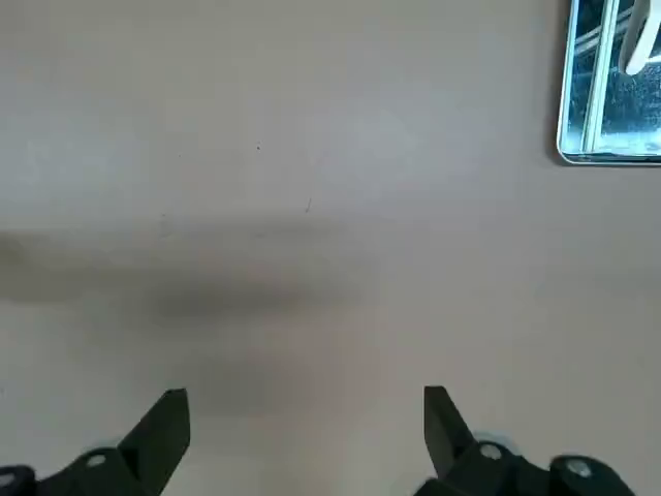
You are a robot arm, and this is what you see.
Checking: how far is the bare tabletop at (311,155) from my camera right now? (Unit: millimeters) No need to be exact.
514 mm
